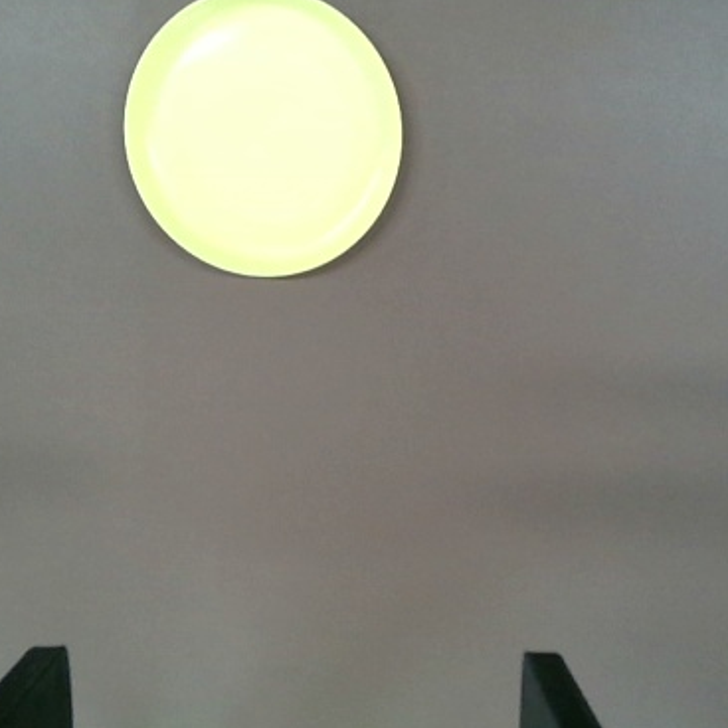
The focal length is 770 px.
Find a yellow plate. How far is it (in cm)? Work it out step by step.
Pixel: (264, 129)
Endpoints: (160, 29), (364, 233)
Apparent size = √((364 - 160)² + (233 - 29)²) = 288 px
Actual size ≈ 18.7 cm
Distance = focal length × actual size / apparent size = 770 × 18.7 / 288 = 50.0 cm
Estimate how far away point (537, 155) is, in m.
0.526
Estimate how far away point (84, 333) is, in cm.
56.5
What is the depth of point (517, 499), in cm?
59.8
